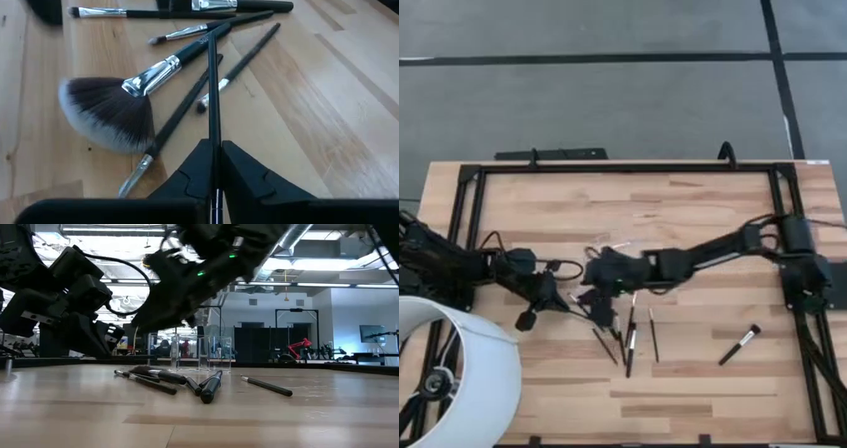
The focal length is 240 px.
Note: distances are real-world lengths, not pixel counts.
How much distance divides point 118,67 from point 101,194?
95mm

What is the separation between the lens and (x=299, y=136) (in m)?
0.161

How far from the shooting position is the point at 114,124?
0.135 metres

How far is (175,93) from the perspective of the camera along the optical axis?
16.9 cm

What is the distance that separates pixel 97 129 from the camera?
5.16 inches

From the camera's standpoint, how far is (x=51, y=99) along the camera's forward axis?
0.152 m

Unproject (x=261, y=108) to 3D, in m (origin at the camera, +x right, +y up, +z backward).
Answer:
(0.044, 0.002, -0.172)

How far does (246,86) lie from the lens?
183 millimetres

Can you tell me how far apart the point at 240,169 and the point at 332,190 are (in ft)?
0.320

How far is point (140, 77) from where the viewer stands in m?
0.160

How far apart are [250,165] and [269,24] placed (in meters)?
0.200

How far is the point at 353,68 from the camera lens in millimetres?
214

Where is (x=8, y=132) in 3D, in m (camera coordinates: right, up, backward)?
(-0.112, -0.012, -0.135)

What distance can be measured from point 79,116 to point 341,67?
0.710 feet

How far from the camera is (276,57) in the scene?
0.684 ft

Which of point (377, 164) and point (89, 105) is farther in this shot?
point (377, 164)

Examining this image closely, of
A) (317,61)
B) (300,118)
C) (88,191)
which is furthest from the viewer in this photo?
(317,61)

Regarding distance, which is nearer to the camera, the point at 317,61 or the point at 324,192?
the point at 324,192

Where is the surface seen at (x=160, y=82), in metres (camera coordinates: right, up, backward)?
(-0.028, 0.021, -0.168)

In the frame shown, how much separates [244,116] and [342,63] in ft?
0.400

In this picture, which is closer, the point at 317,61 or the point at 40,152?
the point at 40,152

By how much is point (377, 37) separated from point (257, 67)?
158 mm

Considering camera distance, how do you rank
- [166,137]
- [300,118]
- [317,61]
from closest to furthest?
[166,137]
[300,118]
[317,61]
